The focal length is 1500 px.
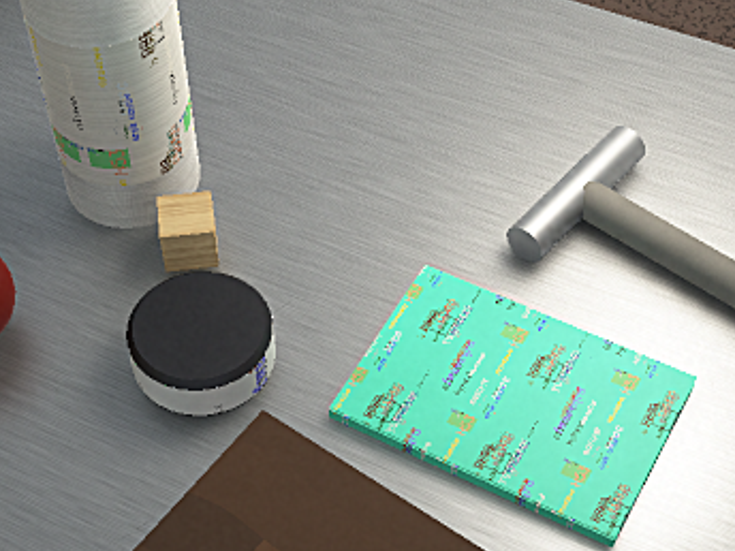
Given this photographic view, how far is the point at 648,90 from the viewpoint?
102.5 centimetres

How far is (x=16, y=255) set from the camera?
0.940 metres

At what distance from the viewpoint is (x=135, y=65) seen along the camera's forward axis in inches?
33.50

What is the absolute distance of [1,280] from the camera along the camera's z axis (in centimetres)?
86.4

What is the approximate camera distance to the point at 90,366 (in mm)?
886

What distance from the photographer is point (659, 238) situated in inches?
35.99

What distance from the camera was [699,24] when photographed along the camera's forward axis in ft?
6.896

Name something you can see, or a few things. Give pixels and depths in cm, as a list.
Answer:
- book [515,402]: 85.8 cm
- can [201,342]: 85.4 cm
